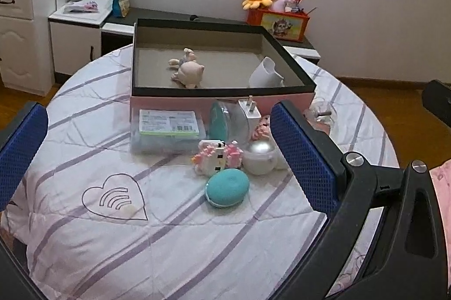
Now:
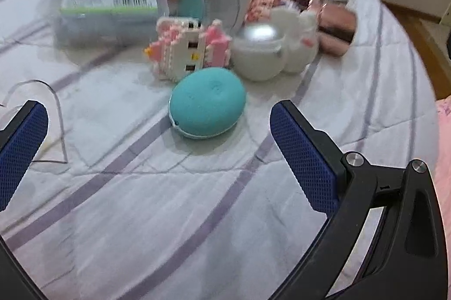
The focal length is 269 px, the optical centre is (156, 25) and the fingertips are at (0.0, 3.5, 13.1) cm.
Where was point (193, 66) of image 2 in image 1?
[219, 167]
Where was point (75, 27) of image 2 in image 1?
[146, 143]
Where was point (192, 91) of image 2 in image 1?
[219, 181]
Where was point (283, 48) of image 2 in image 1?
[273, 156]
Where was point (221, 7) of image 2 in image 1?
[237, 129]
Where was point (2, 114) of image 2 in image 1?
[101, 193]
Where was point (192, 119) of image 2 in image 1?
[218, 196]
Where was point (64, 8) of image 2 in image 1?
[141, 132]
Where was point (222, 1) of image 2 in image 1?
[238, 126]
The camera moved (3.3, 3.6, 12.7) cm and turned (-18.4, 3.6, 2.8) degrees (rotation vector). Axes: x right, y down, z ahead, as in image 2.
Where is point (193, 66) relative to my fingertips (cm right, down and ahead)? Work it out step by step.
In image 1: (219, 167)
Lens distortion: too large to triangulate
Depth by eye ≈ 17.0 cm
Right of the camera = (x − centre x) × depth ÷ focal length = (193 − 156) × 17.0 ÷ 269 = 2.3 cm
Down from the camera = (y − centre y) × depth ÷ focal length = (66 − 25) × 17.0 ÷ 269 = 2.6 cm
Offset = (right, down, depth) − fingertips = (2.3, 2.6, 17.0) − (0.0, 3.5, 13.1) = (2.3, -0.9, 3.9) cm
If I closed now, would that point be between the fingertips? no
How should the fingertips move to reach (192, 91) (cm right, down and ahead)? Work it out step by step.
In image 1: (219, 181)
Lens distortion: too large to triangulate
Depth by eye ≈ 14.7 cm
Right of the camera = (x − centre x) × depth ÷ focal length = (192 − 156) × 14.7 ÷ 269 = 2.0 cm
Down from the camera = (y − centre y) × depth ÷ focal length = (91 − 25) × 14.7 ÷ 269 = 3.6 cm
Offset = (right, down, depth) − fingertips = (2.0, 3.6, 14.7) − (0.0, 3.5, 13.1) = (2.0, 0.1, 1.6) cm
If I closed now, would that point be between the fingertips? maybe
